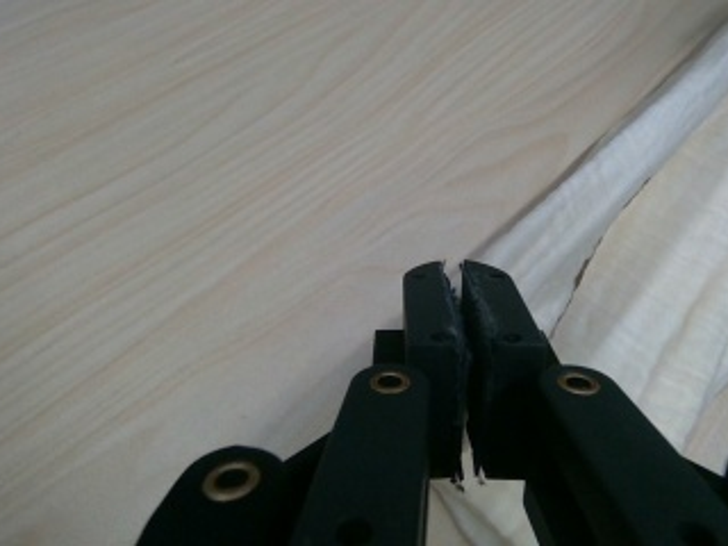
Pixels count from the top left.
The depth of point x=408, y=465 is 56 mm.
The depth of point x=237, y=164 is 230 mm.
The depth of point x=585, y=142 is 227 mm.
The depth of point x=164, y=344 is 182 mm.
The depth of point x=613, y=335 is 172 mm.
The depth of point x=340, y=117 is 244 mm.
